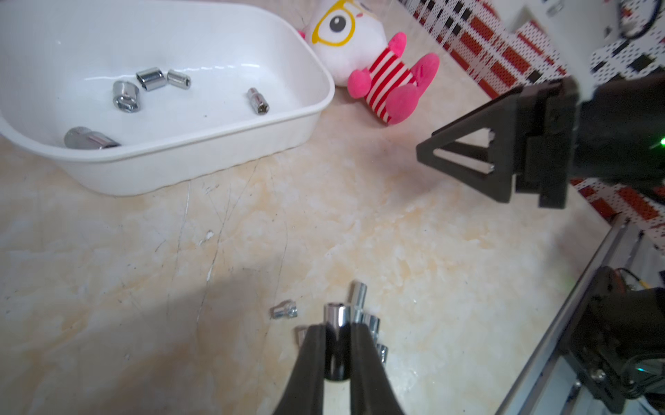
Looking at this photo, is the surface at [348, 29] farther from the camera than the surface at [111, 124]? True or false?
True.
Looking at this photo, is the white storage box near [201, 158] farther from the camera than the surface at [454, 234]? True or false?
False.
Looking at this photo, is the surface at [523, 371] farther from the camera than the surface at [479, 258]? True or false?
False.
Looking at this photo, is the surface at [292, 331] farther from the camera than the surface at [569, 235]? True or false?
False.
